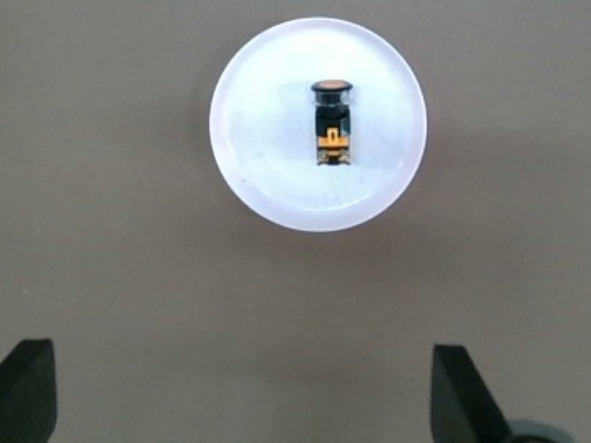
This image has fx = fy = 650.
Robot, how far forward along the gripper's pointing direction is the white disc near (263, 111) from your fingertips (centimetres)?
Roughly 40.6 centimetres.

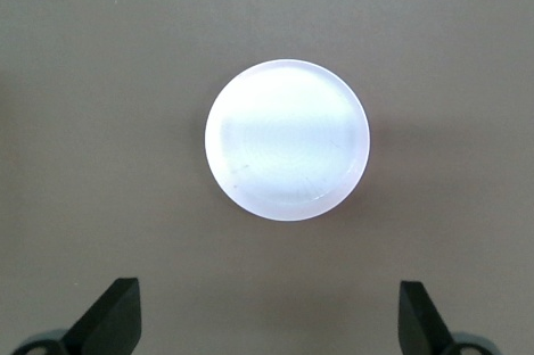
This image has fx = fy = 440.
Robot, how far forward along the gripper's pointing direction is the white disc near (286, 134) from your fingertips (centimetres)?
Roughly 34.9 centimetres.

